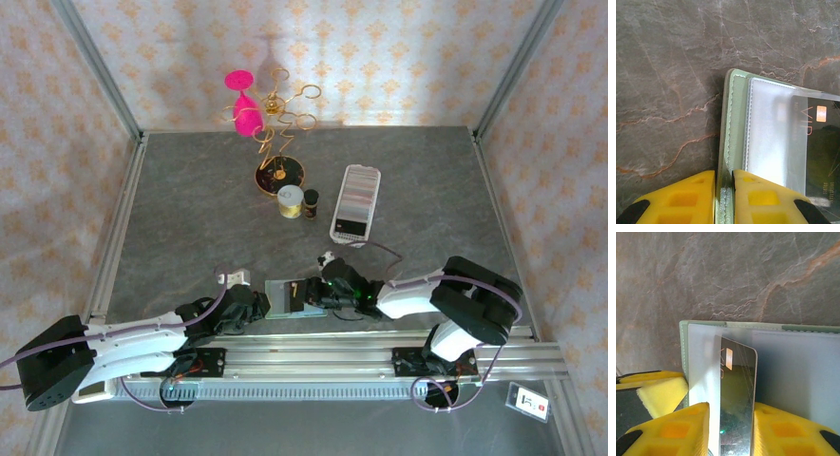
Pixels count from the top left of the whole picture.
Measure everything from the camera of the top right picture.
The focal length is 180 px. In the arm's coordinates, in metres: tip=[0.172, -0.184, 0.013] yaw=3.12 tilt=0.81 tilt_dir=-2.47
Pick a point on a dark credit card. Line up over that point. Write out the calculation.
Dark credit card: pixel (824, 158)
Where the gripper would land: (726, 180)
Error right in the picture ≈ 0.074 m
Error up in the picture ≈ 0.003 m
Picture right, in the arm's axes = (cos(yaw), sin(yaw)) = (cos(3.12), sin(3.12)) = (-1.000, 0.022)
Picture up, in the arm's axes = (-sin(yaw), cos(yaw)) = (-0.022, -1.000)
Move = error right × picture right + error up × picture up = 0.074 × (-1.000, 0.022) + 0.003 × (-0.022, -1.000) = (-0.074, -0.001) m
New position = tip + move = (0.172, -0.184) + (-0.074, -0.001) = (0.098, -0.185) m
Distance to move = √((-0.074)² + (-0.001)²) = 0.074 m
Lined up before the move (within 0.02 m)? 0.074 ≥ 0.02, so no
